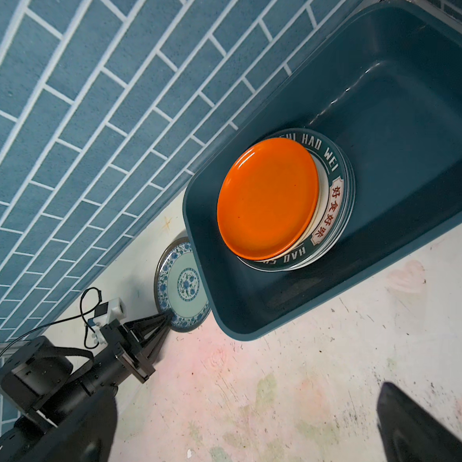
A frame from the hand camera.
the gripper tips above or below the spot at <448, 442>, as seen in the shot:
Above
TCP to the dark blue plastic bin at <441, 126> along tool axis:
25.6 cm
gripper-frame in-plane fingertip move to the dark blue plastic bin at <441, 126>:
Right: 22.5 cm and up: 6.7 cm
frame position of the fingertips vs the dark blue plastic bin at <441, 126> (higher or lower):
Lower
